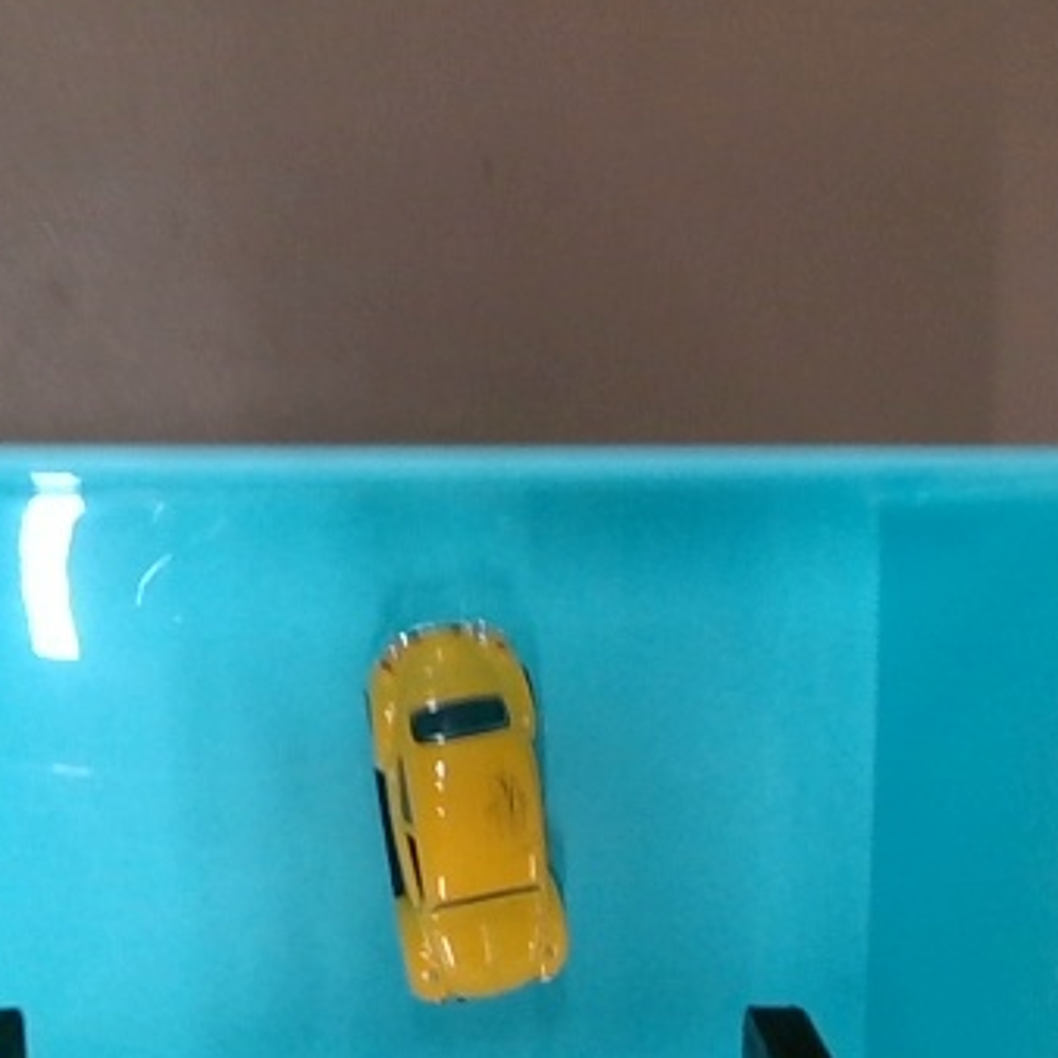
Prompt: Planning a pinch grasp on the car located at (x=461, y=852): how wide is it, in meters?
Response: 0.044 m

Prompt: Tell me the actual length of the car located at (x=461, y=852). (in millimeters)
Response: 101 mm

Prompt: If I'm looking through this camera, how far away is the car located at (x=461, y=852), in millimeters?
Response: 315 mm

